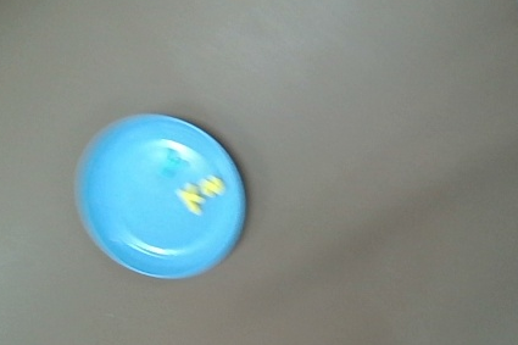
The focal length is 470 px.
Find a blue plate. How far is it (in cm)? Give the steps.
Pixel: (160, 200)
Opposite edges: (77, 196), (244, 196)
Apparent size = 244 - 77 = 167 px
True size ~ 20.4 cm
Distance from the camera = focal length * true size / apparent size = 470 * 20.4 / 167 = 57.4 cm
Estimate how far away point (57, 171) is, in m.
0.59
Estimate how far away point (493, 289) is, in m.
0.57
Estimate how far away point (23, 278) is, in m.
0.63
